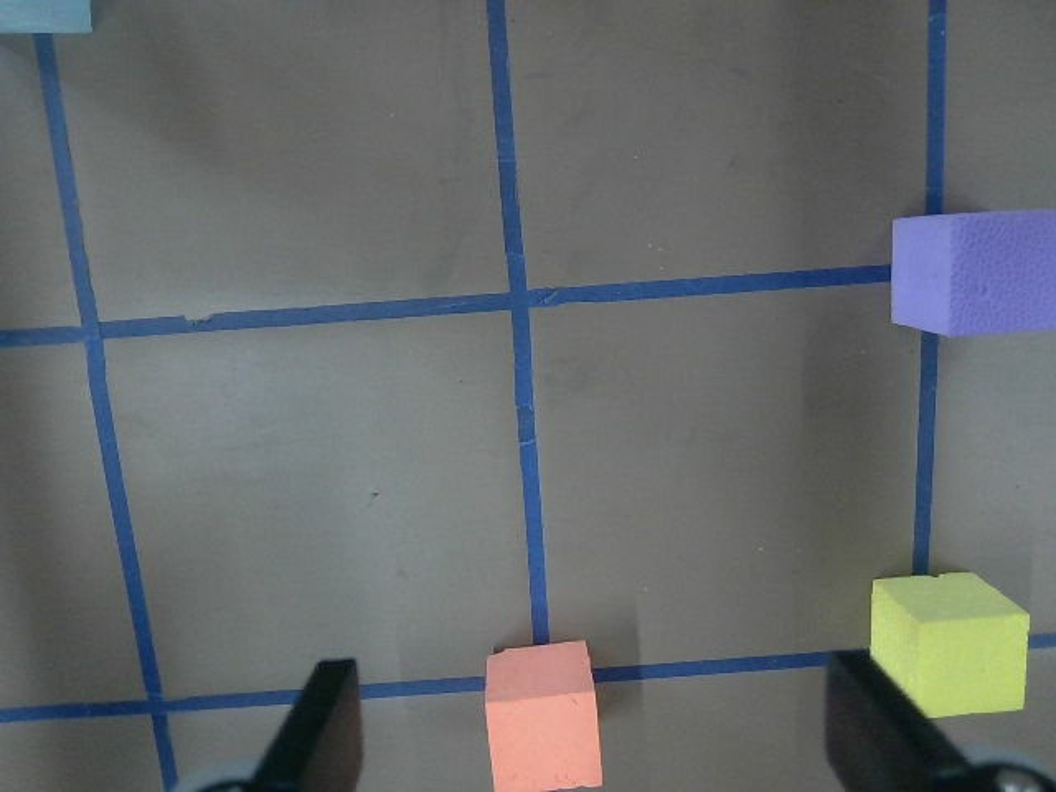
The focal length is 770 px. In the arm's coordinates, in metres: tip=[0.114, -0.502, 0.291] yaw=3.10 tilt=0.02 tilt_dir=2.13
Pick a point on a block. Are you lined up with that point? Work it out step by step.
Block: at (540, 702)
Where the gripper would land: (546, 429)
Gap right in the picture ≈ -0.008 m
Gap up in the picture ≈ -0.142 m
Picture right, in the arm's axes = (cos(yaw), sin(yaw)) = (cos(3.10), sin(3.10)) = (-0.999, 0.042)
Picture up, in the arm's axes = (-sin(yaw), cos(yaw)) = (-0.042, -0.999)
Move = gap right * picture right + gap up * picture up = -0.008 * (-0.999, 0.042) + (-0.142) * (-0.042, -0.999) = (0.014, 0.142) m
Goal = tip + move = (0.114, -0.502) + (0.014, 0.142) = (0.128, -0.360) m
Distance to move = sqrt(0.014^2 + 0.142^2) = 0.143 m
Lined up (within 0.02 m)? 0.143 >= 0.02, so no
